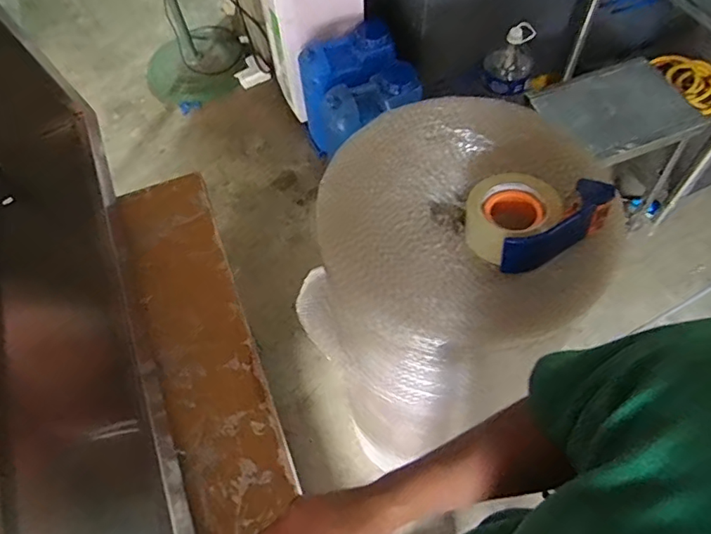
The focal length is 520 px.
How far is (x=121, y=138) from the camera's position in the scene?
2.077 meters

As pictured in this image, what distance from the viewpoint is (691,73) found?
6.017 feet

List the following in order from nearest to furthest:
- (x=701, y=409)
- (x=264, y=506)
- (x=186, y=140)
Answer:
(x=701, y=409)
(x=264, y=506)
(x=186, y=140)

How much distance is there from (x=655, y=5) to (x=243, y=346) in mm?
1787

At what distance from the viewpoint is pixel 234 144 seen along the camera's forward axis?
82.23 inches

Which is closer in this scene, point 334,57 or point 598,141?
point 598,141

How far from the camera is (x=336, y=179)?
2.363 ft

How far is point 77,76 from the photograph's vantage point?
234.3cm

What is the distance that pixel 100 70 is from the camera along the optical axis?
235.0 cm

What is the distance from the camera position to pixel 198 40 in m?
2.327

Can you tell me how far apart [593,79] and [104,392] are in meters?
1.414

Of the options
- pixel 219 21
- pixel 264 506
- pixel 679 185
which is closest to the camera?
pixel 264 506

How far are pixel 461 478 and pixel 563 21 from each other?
1739mm

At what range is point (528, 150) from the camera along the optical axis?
0.733 meters

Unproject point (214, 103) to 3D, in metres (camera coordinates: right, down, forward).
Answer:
(-0.590, -0.685, 2.182)

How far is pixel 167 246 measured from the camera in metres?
1.012

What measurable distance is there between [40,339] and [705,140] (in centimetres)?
178.3

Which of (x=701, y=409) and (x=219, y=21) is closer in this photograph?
(x=701, y=409)

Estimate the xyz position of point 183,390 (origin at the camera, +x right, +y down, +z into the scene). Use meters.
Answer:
(-0.269, 0.192, 0.811)

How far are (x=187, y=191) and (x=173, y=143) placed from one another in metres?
1.239

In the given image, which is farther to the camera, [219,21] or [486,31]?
[219,21]

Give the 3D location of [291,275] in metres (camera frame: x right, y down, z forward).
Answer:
(-0.223, 0.028, 1.829)

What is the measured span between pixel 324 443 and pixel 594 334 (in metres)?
0.857
